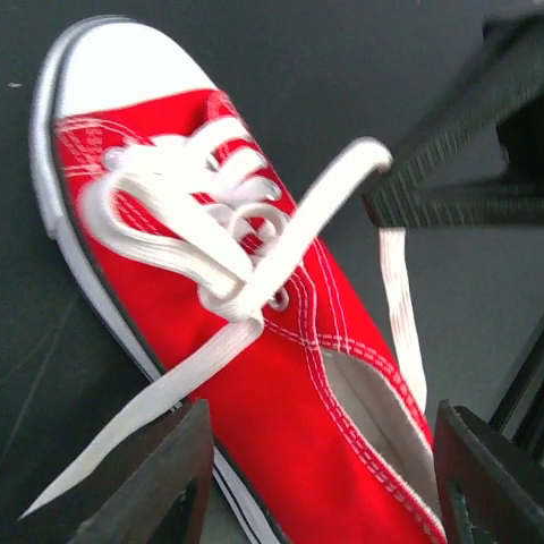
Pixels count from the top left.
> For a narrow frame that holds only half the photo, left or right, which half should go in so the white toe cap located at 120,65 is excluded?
Right.
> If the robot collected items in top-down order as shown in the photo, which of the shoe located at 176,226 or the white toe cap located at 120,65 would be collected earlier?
The white toe cap.
